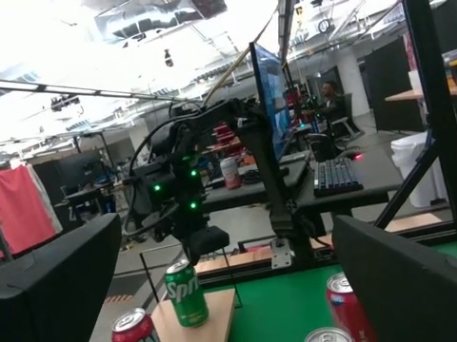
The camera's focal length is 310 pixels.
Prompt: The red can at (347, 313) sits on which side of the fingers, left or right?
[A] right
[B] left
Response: A

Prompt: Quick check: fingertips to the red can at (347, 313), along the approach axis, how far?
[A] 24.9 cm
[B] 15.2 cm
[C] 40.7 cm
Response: A

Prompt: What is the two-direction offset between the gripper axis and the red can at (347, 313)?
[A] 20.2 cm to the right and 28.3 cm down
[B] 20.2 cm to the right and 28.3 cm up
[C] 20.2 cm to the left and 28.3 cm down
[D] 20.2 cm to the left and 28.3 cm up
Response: A

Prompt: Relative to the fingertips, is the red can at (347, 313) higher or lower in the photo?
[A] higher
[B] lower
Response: B

